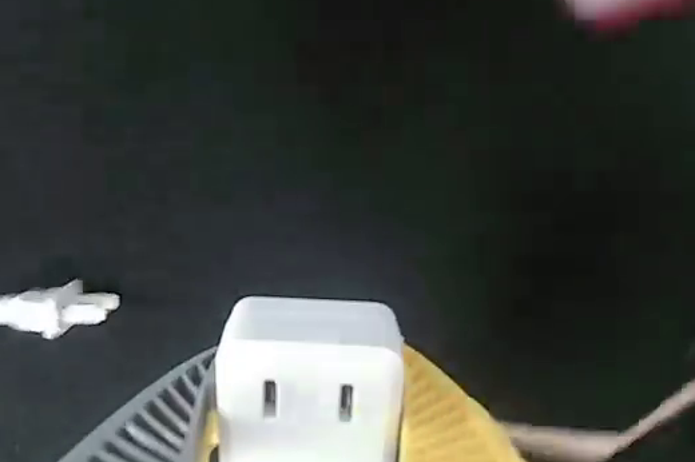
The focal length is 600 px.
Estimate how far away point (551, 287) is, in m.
0.235
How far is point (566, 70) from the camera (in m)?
0.213
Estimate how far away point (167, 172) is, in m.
0.234
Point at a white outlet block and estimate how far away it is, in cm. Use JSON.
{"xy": [304, 425], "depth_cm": 11.2}
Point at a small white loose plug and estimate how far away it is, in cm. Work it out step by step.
Position in the image: (44, 311)
Opposite edges: (39, 288), (49, 338)
Size in the image = √((49 − 39)² + (338 − 288)²) = 51 px
True size ≈ 2.0 cm
Depth = focal length × true size ÷ size in the image = 600 × 2.0 ÷ 51 = 23.5 cm
